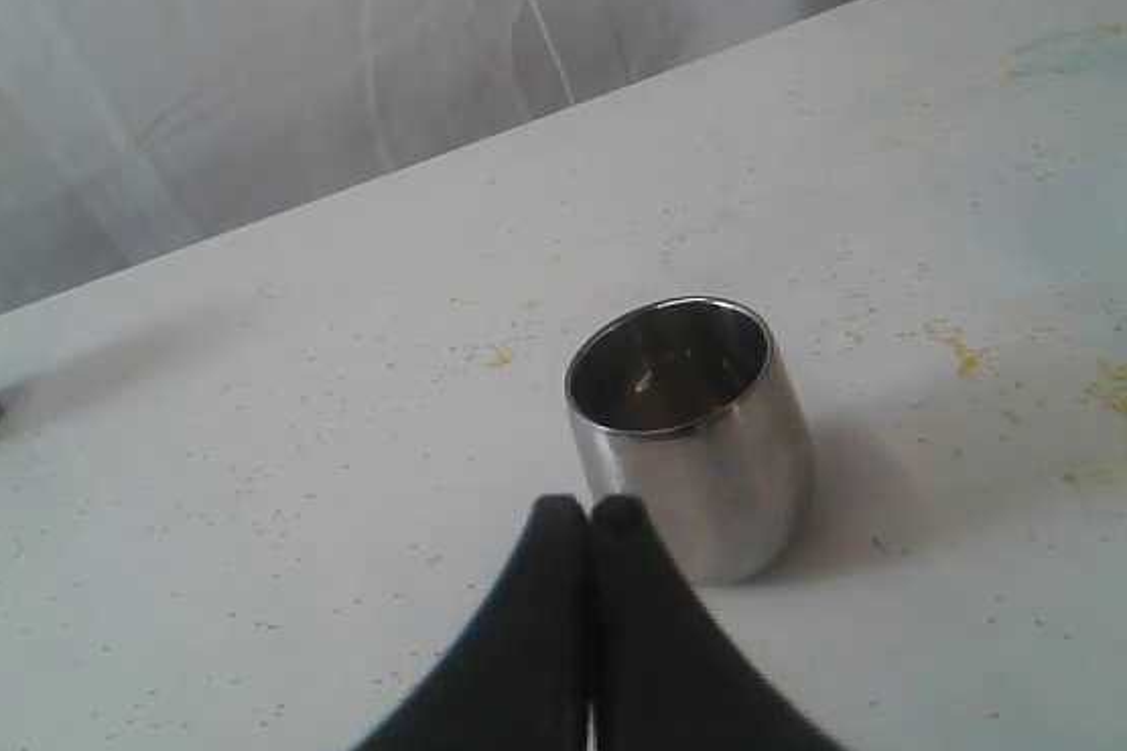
Any idea how wide the small steel cup at (695, 437) is (mm)?

72 millimeters

Give the depth of the small steel cup at (695, 437) relative to the camera. Answer in mm.

286 millimeters

